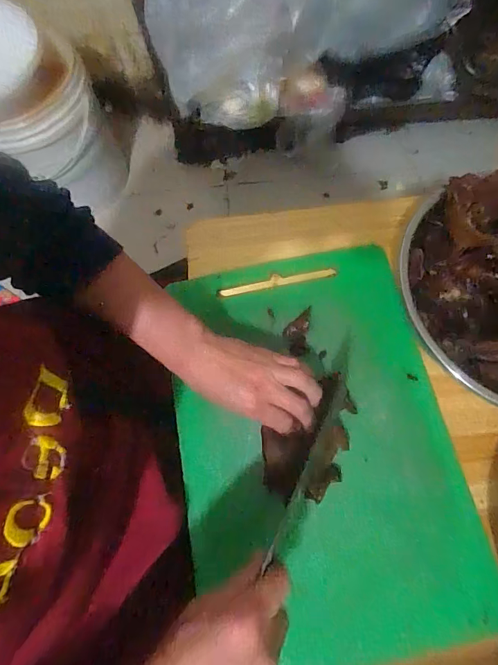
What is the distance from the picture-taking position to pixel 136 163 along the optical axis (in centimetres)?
139.2

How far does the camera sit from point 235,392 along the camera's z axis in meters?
0.439

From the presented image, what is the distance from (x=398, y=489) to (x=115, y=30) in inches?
54.43

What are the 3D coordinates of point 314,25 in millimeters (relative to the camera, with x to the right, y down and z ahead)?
(168, -790, 914)

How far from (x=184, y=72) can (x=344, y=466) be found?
2.891 ft

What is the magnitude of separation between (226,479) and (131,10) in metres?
1.172

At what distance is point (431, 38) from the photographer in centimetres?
89.1

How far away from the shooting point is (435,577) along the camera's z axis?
1.477 ft

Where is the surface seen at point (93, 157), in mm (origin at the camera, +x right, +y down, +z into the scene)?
(-536, -623, 1357)

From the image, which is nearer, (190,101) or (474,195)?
(474,195)

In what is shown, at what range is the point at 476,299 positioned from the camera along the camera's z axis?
0.496 metres

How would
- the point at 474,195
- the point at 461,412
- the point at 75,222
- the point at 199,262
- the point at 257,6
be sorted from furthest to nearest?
the point at 257,6, the point at 199,262, the point at 461,412, the point at 474,195, the point at 75,222

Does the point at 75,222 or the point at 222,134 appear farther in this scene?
the point at 222,134

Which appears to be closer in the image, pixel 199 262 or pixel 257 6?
pixel 199 262

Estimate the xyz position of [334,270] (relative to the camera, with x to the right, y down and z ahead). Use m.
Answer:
(0.126, -0.095, 0.563)

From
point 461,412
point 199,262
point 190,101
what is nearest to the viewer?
point 461,412

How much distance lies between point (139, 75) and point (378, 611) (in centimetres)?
153.5

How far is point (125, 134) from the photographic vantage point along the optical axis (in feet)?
4.426

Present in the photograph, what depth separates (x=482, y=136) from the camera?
3.920 ft

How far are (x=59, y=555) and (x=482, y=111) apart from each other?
1437 millimetres

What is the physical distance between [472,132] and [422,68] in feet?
1.209

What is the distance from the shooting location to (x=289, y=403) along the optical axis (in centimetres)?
44.6

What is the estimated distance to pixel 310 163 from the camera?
4.268 feet
